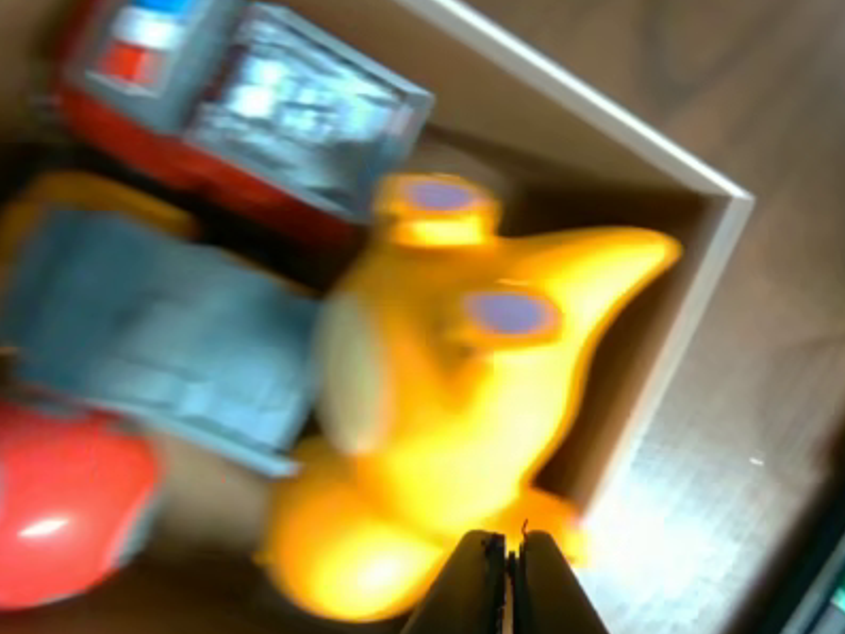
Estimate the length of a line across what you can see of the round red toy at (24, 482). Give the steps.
True size ≈ 5.4 cm
Edges: (2, 608), (39, 401)
Size in pixels = √((39 − 2)² + (608 − 401)²) = 210 px
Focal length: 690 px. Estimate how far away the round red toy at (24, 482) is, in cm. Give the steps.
Distance from the camera = focal length × true size / size in pixels = 690 × 5.4 / 210 = 17.7 cm
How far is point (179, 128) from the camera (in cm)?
17.3
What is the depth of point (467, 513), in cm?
15.8
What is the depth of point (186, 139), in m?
0.173
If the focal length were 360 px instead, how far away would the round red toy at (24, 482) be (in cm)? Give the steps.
Distance from the camera = focal length × true size / size in pixels = 360 × 5.4 / 210 = 9.3 cm
